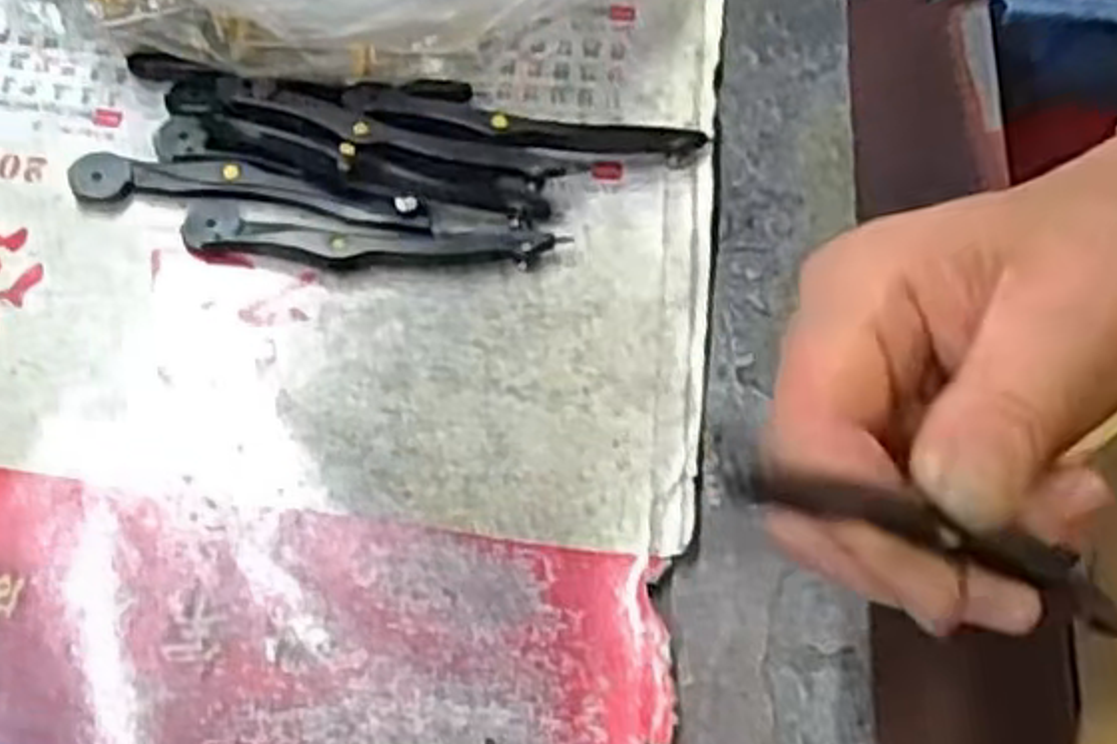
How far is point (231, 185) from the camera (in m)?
0.389
